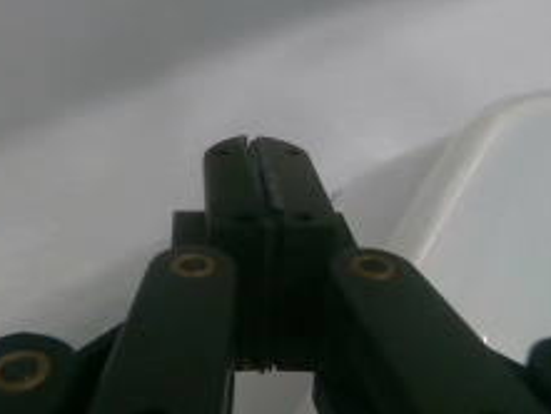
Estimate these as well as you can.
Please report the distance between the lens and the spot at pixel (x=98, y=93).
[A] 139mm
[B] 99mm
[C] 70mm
A
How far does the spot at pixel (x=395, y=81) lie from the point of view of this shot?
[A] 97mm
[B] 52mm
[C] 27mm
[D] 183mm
D
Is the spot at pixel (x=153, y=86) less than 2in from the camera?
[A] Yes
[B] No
B
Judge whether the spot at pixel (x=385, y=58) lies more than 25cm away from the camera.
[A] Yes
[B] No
B
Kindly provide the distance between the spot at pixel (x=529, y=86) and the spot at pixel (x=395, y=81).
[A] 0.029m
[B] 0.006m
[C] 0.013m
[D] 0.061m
D
